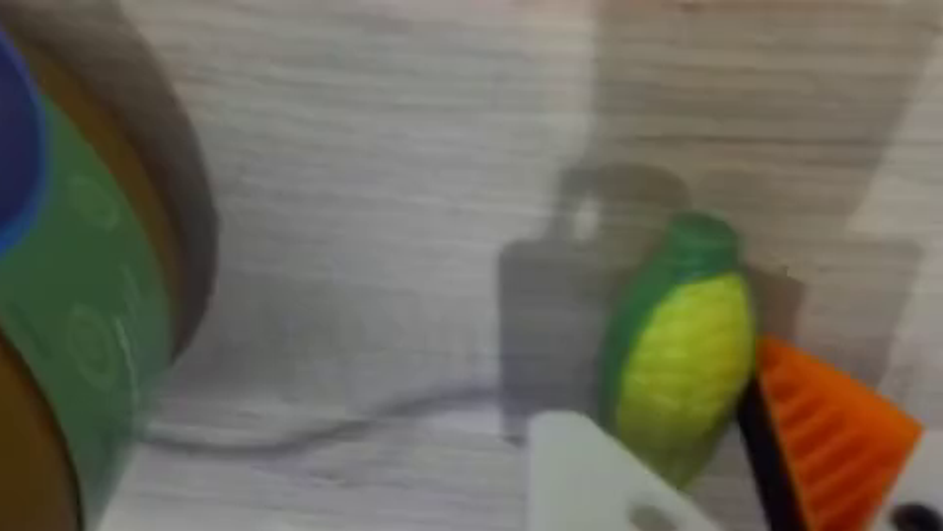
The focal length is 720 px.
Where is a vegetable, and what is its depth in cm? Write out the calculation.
Pixel: (683, 366)
Edges: (615, 311), (749, 378)
Apparent span = √((749 - 615)² + (378 - 311)²) = 150 px
Actual span ≈ 3.8 cm
Depth = focal length × actual span / apparent span = 720 × 3.8 / 150 = 18.2 cm
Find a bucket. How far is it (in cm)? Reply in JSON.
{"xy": [22, 376], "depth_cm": 10.6}
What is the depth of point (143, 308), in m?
0.145
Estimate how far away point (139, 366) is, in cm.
14.2
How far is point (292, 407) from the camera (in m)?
0.206
